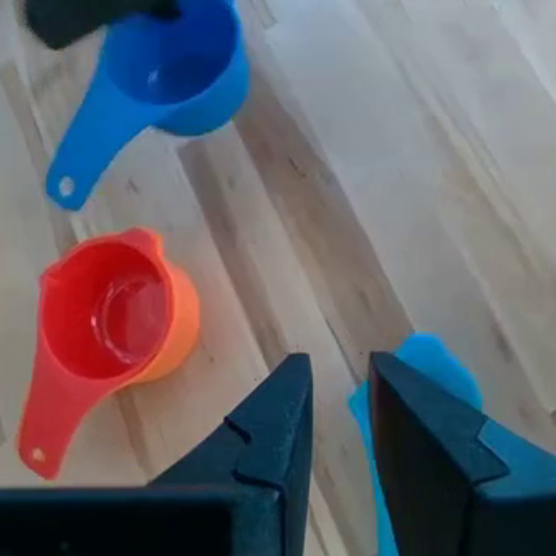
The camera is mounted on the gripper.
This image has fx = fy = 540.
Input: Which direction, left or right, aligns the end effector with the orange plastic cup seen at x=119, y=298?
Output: Left.
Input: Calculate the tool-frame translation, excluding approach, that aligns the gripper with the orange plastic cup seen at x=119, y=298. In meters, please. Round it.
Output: Left 0.12 m; down 0.07 m.
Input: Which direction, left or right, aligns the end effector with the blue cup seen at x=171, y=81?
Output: Left.
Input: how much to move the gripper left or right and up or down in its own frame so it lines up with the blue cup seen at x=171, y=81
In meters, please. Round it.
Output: Left 0.08 m; up 0.06 m.
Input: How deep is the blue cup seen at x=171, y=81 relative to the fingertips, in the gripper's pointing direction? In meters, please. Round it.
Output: 0.21 m.
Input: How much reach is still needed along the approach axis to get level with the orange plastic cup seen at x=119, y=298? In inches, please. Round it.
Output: 9 in.
